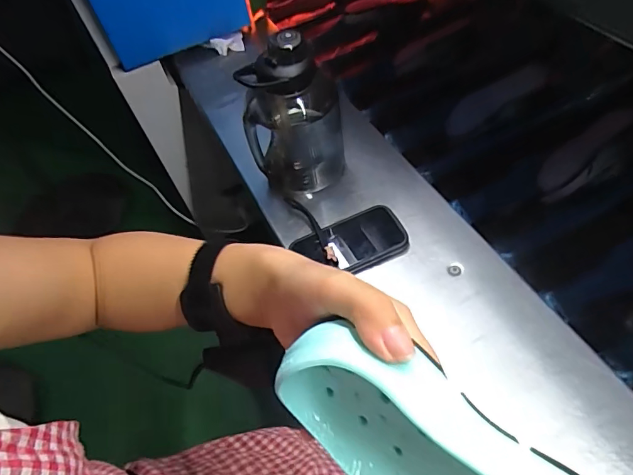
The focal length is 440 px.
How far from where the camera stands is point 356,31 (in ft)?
3.40

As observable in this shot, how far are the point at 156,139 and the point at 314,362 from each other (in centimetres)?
106.0

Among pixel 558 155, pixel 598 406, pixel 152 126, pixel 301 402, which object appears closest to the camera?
pixel 301 402

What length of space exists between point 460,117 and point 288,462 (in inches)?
23.92

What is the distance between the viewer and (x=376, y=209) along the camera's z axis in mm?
633

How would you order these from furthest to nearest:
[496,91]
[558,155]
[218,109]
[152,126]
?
[152,126]
[218,109]
[496,91]
[558,155]

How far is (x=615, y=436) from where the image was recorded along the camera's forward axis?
439 mm

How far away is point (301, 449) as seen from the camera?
1.636 ft

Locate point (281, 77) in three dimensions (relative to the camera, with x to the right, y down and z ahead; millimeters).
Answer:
(-43, -200, 545)

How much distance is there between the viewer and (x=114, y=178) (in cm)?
199.1

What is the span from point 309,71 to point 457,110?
345mm

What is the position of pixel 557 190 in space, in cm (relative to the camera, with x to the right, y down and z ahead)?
(36.2, -7.2, 65.6)

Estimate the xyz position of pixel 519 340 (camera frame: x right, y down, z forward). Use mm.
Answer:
(230, 115, 501)

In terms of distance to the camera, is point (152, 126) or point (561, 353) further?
point (152, 126)

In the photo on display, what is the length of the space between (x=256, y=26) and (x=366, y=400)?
1.09 metres

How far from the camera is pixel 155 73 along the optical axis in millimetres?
973

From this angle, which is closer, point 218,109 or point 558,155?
point 558,155

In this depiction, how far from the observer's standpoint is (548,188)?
0.67 m

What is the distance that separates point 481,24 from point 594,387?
0.72 meters

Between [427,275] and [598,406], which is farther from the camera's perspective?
[427,275]

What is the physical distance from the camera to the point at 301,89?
55.8 centimetres

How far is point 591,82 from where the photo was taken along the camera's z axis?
29.42 inches

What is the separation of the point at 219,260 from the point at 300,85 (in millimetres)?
339
